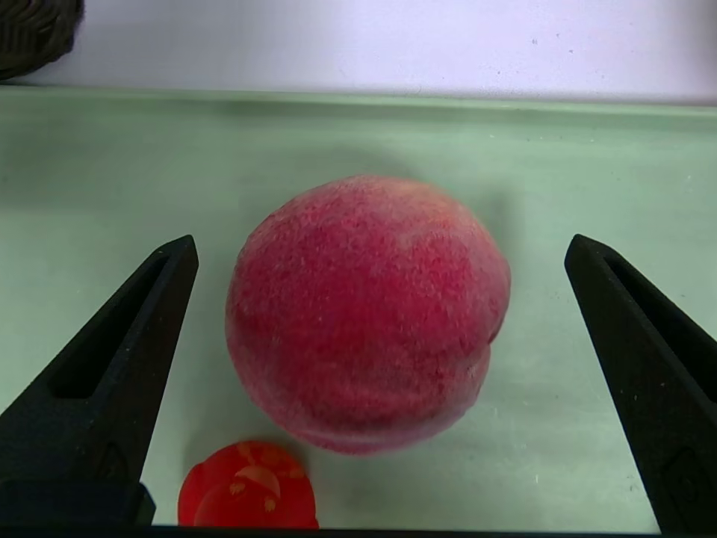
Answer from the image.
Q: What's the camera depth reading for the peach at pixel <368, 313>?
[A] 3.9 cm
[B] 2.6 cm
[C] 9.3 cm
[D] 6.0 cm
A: C
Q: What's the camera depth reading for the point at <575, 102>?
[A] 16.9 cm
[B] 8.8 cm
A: A
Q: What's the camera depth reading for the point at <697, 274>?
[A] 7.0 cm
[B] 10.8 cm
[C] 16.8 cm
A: C
